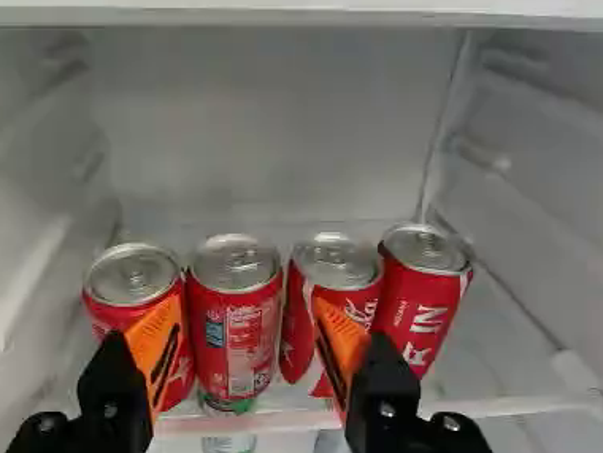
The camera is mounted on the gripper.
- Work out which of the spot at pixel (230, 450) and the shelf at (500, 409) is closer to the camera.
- The shelf at (500, 409).
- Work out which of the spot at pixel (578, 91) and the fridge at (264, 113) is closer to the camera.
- The spot at pixel (578, 91).
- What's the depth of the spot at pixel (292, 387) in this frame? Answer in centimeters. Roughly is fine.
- 26 centimeters.
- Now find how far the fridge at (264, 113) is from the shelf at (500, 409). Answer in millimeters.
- 327 millimeters.
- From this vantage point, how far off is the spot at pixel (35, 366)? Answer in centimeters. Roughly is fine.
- 22 centimeters.
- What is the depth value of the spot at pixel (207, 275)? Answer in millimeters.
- 207 millimeters.
